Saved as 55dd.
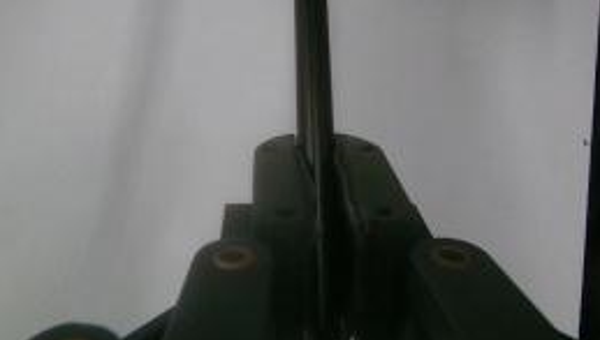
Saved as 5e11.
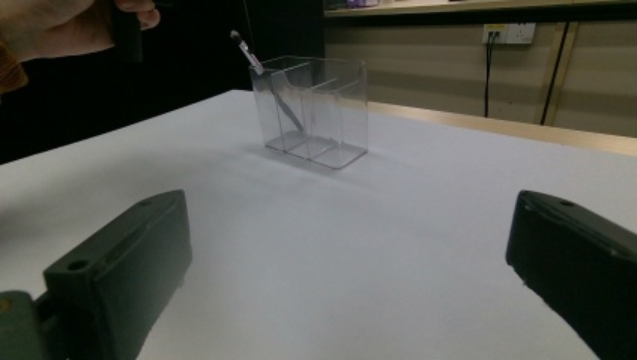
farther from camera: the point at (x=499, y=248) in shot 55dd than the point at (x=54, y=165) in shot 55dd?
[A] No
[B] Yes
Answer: B
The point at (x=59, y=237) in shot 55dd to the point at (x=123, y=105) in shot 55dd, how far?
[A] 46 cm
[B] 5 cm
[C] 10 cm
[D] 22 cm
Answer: B
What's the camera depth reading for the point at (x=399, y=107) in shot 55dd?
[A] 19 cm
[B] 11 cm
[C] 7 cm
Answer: A
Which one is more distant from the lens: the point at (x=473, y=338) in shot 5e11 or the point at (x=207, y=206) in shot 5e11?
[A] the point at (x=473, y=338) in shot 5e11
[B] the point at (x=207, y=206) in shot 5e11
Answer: B
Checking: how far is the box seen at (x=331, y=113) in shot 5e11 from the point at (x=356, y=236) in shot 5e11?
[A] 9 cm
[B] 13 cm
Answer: B
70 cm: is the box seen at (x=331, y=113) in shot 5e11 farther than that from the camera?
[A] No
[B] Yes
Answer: A
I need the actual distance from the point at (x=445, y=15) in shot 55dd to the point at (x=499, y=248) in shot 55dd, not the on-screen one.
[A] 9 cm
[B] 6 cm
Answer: A
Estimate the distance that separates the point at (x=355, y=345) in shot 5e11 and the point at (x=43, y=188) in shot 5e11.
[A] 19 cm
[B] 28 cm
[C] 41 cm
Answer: C
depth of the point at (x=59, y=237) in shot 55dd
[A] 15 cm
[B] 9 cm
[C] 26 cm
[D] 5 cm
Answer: A
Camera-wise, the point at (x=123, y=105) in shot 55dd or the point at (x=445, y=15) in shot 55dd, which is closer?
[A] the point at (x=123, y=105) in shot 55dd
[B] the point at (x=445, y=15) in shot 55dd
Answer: A
